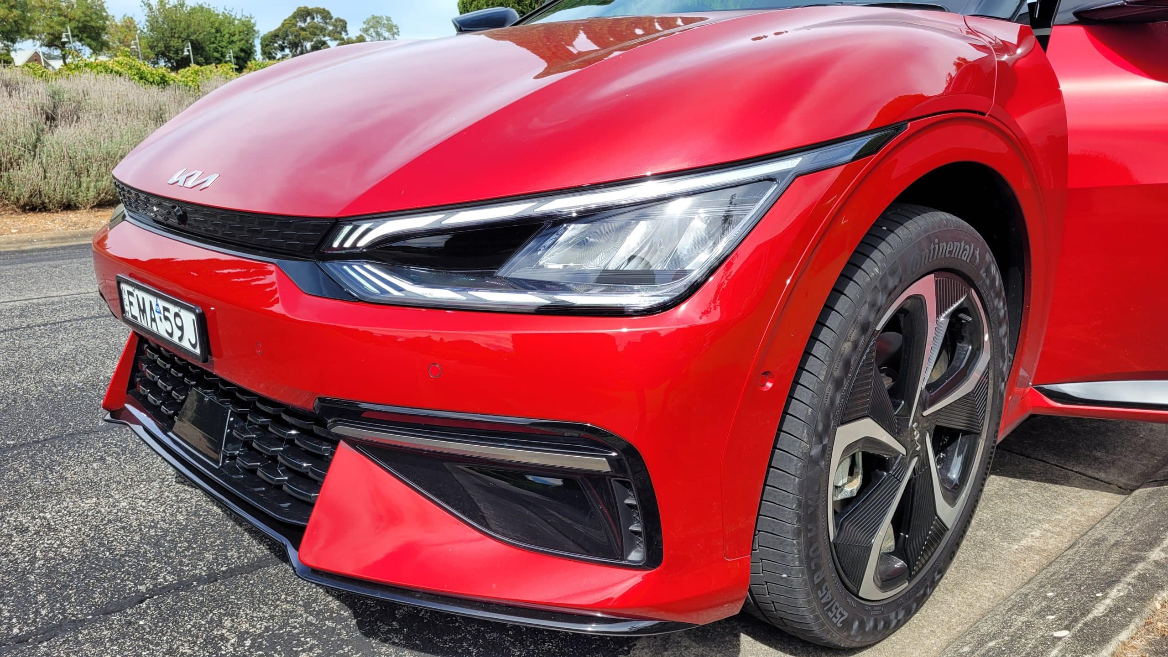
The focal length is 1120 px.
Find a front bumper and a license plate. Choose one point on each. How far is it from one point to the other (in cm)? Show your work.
Front bumper: pixel (508, 377), depth ≈ 180.5 cm
License plate: pixel (164, 317), depth ≈ 230.5 cm
Difference across the image ≈ 75.0 cm
Depth difference = 230.5 - 180.5 = 50.0 cm
Straight-line distance = sqrt(difference across the image^2 + depth difference^2) = sqrt(75.0^2 + 50.0^2) = 90.1 cm
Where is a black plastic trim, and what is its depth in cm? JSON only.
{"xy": [381, 589], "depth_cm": 196.3}
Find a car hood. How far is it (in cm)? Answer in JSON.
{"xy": [556, 105], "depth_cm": 203.0}
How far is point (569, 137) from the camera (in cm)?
190.7
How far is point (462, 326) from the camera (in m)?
1.83
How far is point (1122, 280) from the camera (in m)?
2.57
